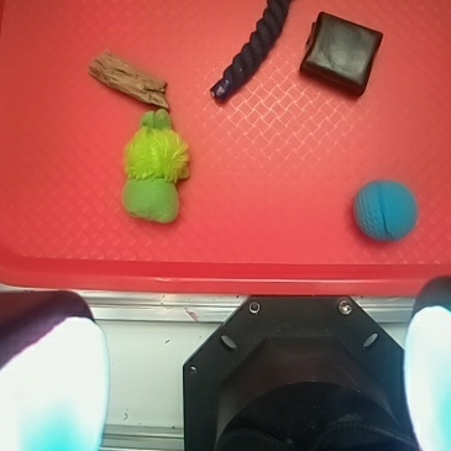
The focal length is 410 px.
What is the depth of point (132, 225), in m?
0.279
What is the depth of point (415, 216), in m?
0.262
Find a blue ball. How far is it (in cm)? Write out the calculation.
Position in the image: (384, 209)
Edge pixels: (354, 211), (418, 211)
Size in the image = 418 − 354 = 64 px
True size ≈ 4.1 cm
Depth = focal length × true size ÷ size in the image = 410 × 4.1 ÷ 64 = 26.3 cm
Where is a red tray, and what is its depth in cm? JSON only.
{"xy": [236, 267], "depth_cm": 27.2}
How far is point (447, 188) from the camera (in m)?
0.278
